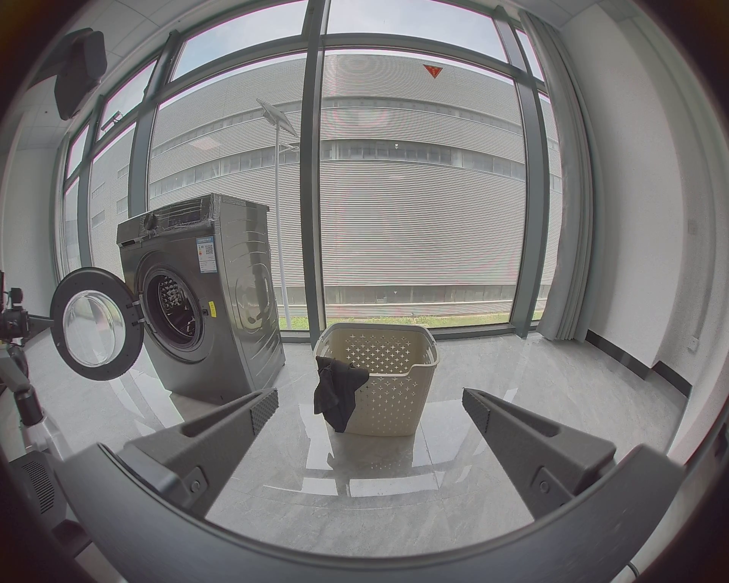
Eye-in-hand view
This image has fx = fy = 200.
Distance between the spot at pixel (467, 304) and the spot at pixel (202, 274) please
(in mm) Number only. 1466
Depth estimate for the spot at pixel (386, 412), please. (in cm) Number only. 57
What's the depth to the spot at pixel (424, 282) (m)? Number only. 1.23
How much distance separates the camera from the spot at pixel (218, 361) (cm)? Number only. 61
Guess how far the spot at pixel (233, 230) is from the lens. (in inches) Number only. 23
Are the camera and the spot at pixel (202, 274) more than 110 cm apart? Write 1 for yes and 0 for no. 0
